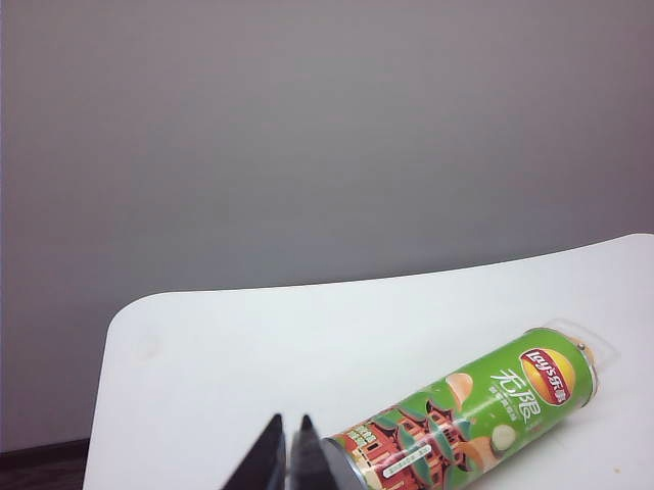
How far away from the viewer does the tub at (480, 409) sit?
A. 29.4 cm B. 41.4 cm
A

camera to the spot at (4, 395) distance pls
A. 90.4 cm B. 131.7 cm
A

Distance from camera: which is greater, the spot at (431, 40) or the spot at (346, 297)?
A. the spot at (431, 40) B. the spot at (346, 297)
A

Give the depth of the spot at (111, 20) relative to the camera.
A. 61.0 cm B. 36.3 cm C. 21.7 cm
A

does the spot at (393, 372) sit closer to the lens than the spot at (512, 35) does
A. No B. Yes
B

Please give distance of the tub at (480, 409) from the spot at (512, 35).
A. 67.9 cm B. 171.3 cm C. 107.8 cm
A

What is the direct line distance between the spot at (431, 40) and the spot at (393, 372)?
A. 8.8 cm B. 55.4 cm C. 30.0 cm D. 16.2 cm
B

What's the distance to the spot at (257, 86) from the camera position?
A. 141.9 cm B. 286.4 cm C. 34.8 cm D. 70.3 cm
D

